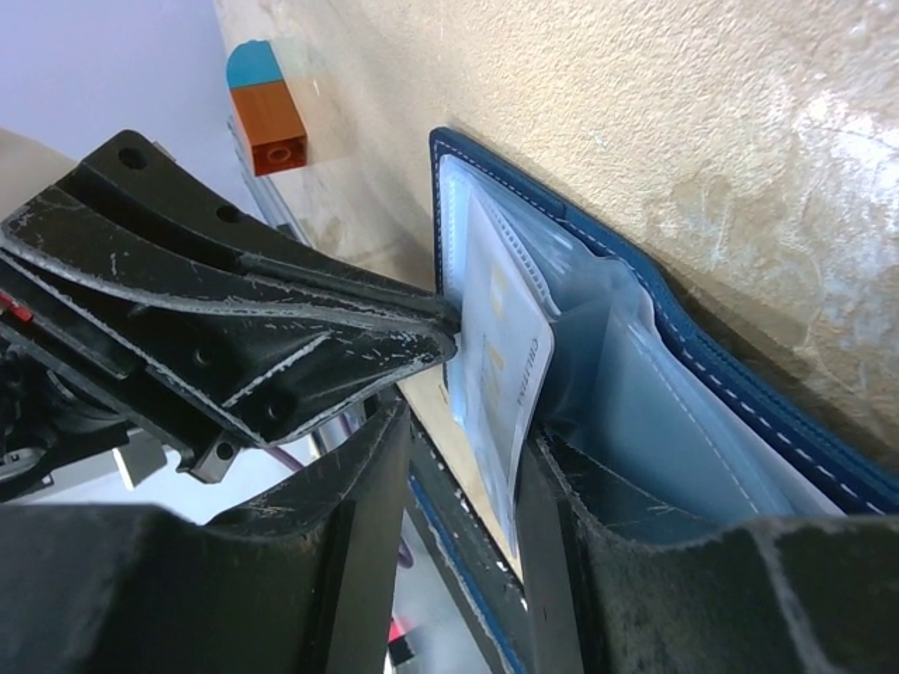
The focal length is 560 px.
Q: What left-right shift would put the TCP in line with the card holder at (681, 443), in m?
A: 0.038 to the right
Q: Depth reading at the card holder, in m? Just the number.
A: 0.090
